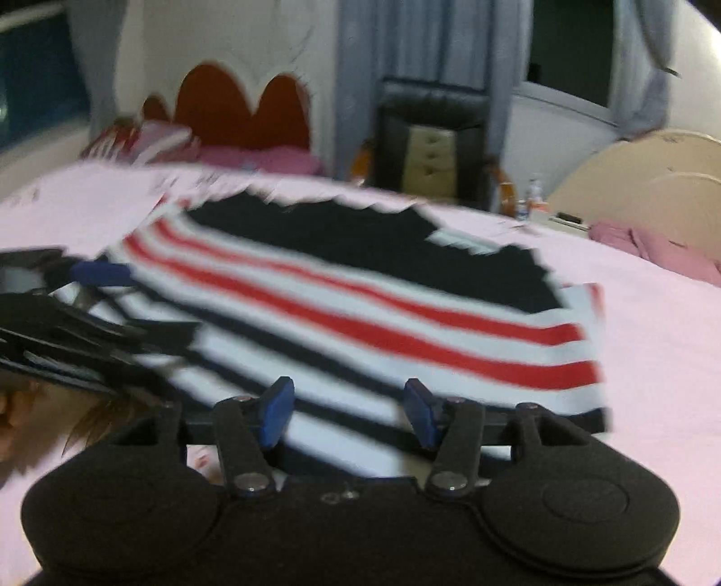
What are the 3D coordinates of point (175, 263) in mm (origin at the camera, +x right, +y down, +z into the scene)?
(-160, -41, 268)

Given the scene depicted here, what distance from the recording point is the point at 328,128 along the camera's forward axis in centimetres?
149.0

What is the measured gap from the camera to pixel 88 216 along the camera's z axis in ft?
1.316

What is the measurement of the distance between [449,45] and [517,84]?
0.365 metres

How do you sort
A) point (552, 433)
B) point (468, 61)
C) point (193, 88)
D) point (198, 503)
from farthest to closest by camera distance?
point (193, 88) > point (468, 61) > point (552, 433) > point (198, 503)

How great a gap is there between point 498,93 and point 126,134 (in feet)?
5.763

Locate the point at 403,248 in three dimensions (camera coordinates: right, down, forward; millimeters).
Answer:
(42, -55, 294)

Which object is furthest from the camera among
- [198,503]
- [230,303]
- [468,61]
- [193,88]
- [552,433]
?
[193,88]

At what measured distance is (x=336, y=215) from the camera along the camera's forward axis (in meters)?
0.343

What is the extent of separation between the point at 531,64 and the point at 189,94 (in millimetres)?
1840

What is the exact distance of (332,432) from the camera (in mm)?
162

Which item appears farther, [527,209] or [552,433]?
[527,209]

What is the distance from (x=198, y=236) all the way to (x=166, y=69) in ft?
6.865

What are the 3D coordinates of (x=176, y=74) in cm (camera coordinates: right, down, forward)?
(-108.7, -143.3, 146.1)

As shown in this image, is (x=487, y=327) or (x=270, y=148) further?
(x=270, y=148)

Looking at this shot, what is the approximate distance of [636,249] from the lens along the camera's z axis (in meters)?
1.066

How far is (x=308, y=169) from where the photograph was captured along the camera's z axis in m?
1.487

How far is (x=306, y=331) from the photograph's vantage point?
20.9 cm

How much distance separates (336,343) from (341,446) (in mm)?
65

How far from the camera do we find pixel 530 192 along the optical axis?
133.5cm

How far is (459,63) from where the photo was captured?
3.450 feet

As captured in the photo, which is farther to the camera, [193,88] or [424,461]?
[193,88]

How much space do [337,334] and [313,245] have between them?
117 mm
